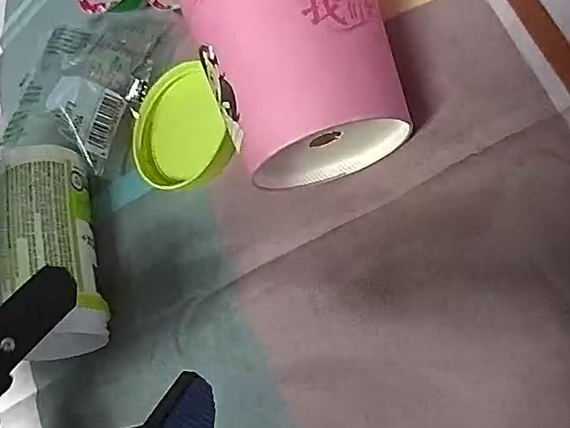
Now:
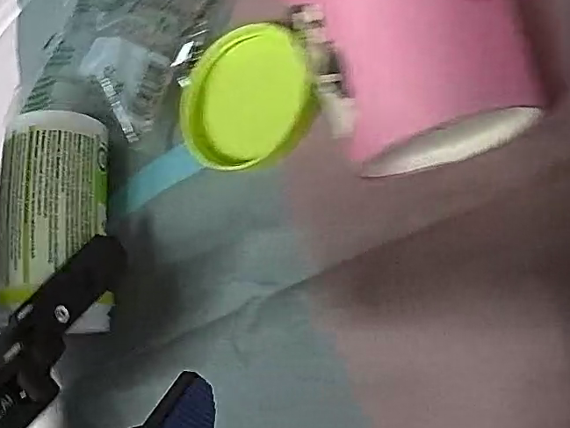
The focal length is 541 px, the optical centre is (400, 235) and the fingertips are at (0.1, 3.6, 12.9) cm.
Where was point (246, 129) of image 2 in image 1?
[184, 153]
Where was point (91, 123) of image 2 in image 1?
[61, 151]
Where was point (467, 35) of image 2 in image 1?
[332, 62]
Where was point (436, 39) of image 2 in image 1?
[303, 68]
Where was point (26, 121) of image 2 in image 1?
[4, 153]
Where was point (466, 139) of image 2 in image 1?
[354, 152]
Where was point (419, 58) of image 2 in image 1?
[289, 85]
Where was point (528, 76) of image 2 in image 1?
[391, 93]
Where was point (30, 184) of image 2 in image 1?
[9, 211]
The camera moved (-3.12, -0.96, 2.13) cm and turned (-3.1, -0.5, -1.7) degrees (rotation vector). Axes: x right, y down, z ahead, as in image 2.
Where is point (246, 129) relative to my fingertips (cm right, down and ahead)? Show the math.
In image 1: (184, 153)
Lens distortion: too large to triangulate
Depth by eye ≈ 19.0 cm
Right of the camera ≈ -5.7 cm
Down from the camera ≈ -3.9 cm
Offset = (right, down, depth) − fingertips = (-5.7, -3.9, 19.0) − (0.1, 3.6, 12.9) = (-5.8, -7.5, 6.1) cm
Between the fingers? no
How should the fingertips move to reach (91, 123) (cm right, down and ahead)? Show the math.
In image 1: (61, 151)
Lens distortion: too large to triangulate
Depth by eye ≈ 19.2 cm
Right of the camera ≈ -12.6 cm
Down from the camera ≈ -4.6 cm
Offset = (right, down, depth) − fingertips = (-12.6, -4.6, 19.2) − (0.1, 3.6, 12.9) = (-12.7, -8.2, 6.3) cm
Between the fingers? no
